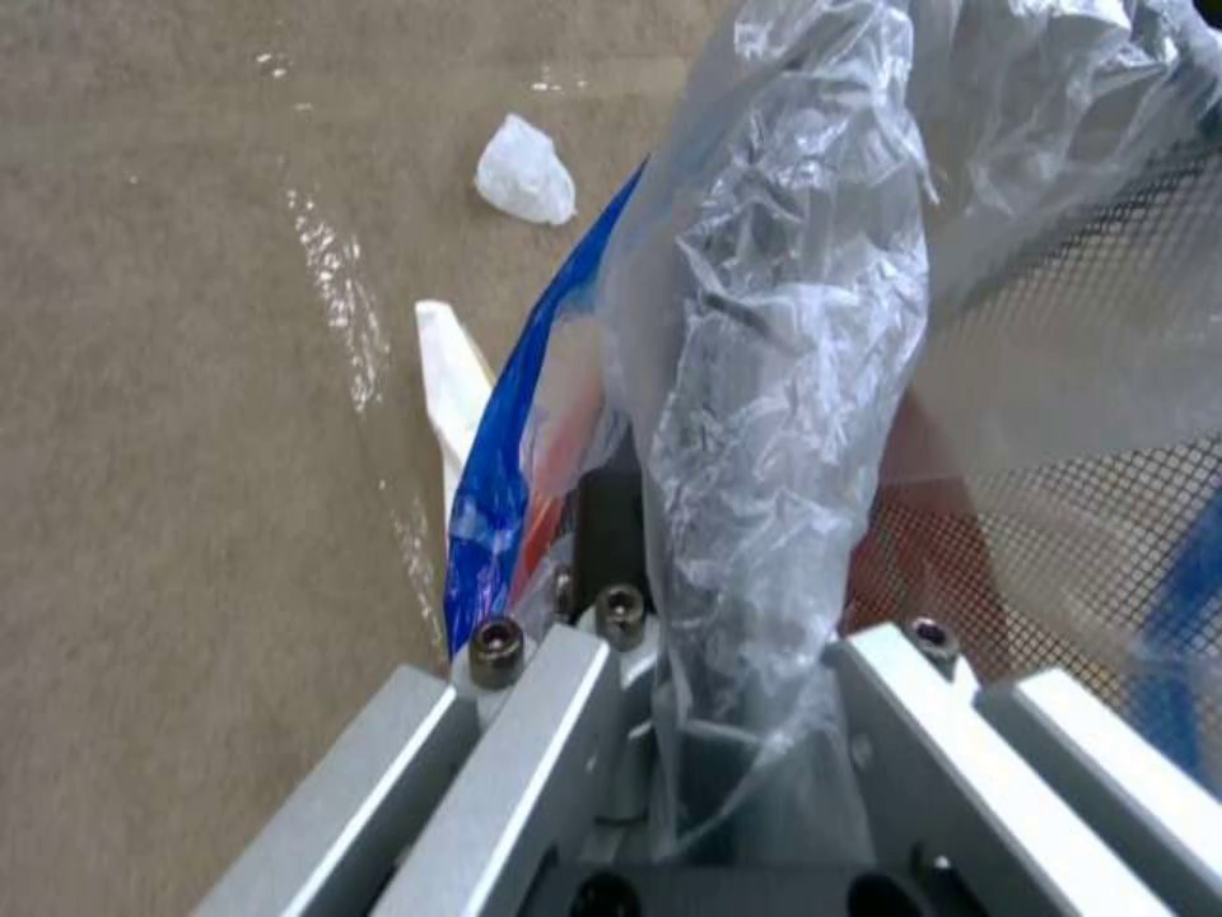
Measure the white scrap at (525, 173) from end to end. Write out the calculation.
Actual span ~ 9.6 cm
Edges: (486, 148), (574, 205)
Span in the image = sqrt((574 - 486)**2 + (205 - 148)**2) = 105 px
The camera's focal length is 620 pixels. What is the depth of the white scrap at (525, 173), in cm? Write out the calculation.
Depth = focal length * actual span / span in the image = 620 * 9.6 / 105 = 56.7 cm
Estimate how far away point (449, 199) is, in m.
0.575
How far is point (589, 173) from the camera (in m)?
0.661
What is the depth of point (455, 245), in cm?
56.0
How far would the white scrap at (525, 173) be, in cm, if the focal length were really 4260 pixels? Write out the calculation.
Depth = focal length * actual span / span in the image = 4260 * 9.6 / 105 = 389.5 cm
